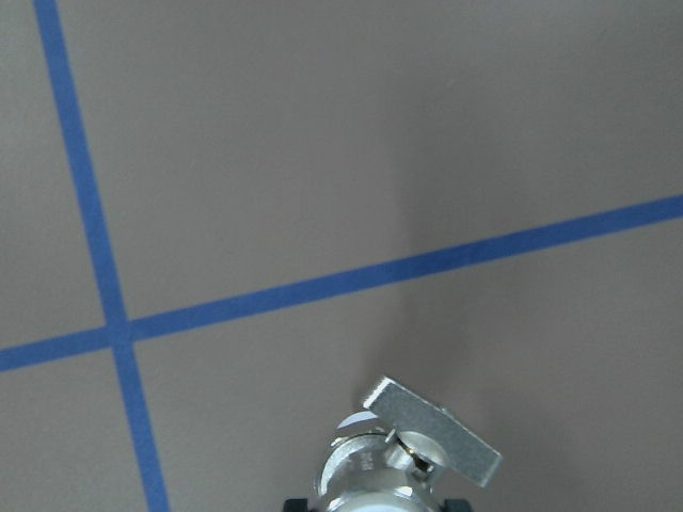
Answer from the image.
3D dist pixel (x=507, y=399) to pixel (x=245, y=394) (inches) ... 4.8
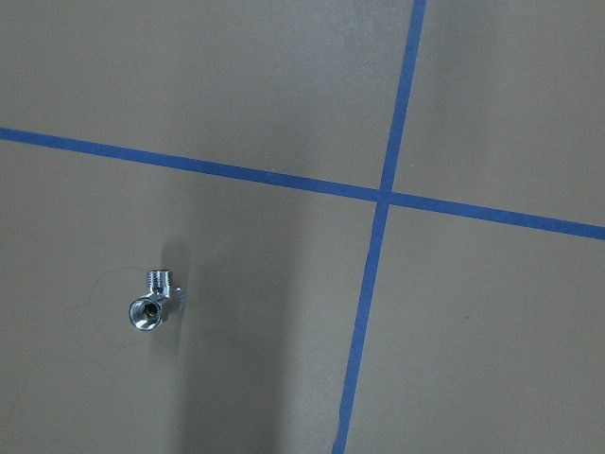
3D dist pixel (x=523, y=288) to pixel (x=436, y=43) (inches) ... 8.1
